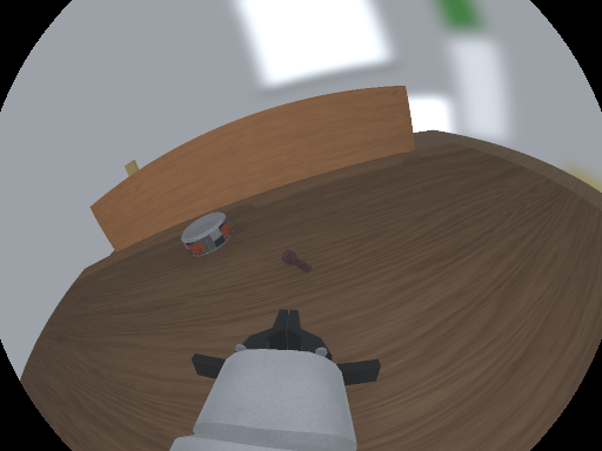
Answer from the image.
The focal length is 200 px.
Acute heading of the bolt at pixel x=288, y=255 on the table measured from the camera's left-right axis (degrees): 50
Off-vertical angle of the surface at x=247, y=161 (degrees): 0
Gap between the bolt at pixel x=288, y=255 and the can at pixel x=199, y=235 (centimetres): 12
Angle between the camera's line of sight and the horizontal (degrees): 30
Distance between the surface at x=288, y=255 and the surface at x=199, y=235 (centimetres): 15
